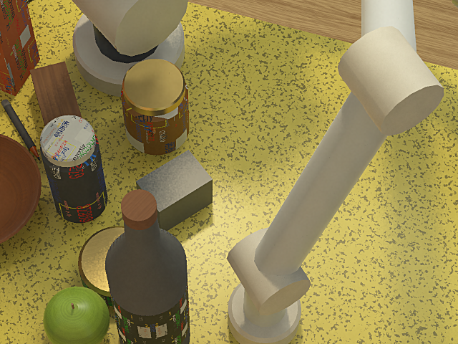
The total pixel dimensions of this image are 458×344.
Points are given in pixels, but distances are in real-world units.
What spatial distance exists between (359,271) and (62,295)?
329mm

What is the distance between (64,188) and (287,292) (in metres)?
0.28

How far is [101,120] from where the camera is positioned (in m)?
1.31

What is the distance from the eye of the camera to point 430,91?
85.0 cm

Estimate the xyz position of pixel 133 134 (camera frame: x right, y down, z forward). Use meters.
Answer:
(-0.110, -0.043, 1.260)

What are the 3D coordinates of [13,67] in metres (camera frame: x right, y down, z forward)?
(-0.254, -0.124, 1.290)

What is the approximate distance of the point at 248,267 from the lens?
3.472ft

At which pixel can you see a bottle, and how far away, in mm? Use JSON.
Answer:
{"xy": [147, 277], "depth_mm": 981}

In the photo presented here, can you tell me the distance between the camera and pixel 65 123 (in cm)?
114.2

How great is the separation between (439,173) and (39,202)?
0.47 metres

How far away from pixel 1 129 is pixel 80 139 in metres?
0.21

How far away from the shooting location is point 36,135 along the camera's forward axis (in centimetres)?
130.1

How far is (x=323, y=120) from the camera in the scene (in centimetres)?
131.7

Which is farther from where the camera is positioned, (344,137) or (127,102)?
(127,102)

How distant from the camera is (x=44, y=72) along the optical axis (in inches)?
50.87

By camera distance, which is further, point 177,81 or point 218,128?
point 218,128

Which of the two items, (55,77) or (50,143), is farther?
(55,77)

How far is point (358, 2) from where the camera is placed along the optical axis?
7.499 feet
